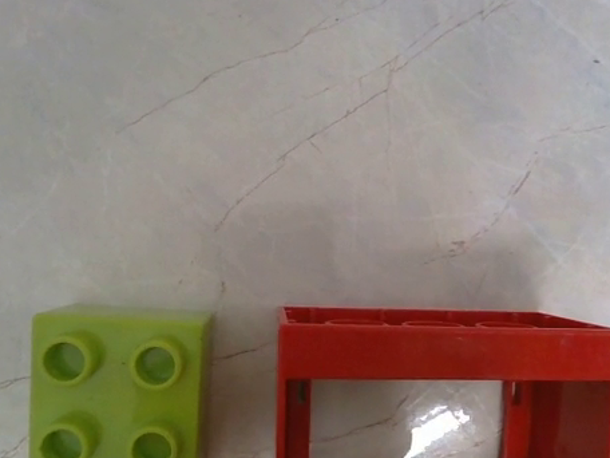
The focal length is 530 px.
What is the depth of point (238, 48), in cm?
11.4
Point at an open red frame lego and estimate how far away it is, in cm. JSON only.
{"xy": [450, 376], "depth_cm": 9.2}
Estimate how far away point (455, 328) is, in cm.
9.2
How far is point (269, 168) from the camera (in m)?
0.117
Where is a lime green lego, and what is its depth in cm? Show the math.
Location: (109, 417)
Opposite edges: (29, 420), (201, 425)
Size in the image = sqrt((201 - 29)^2 + (425 - 420)^2) = 172 px
Real size ≈ 3.2 cm
Distance = focal length * real size / size in the image = 530 * 3.2 / 172 = 9.9 cm
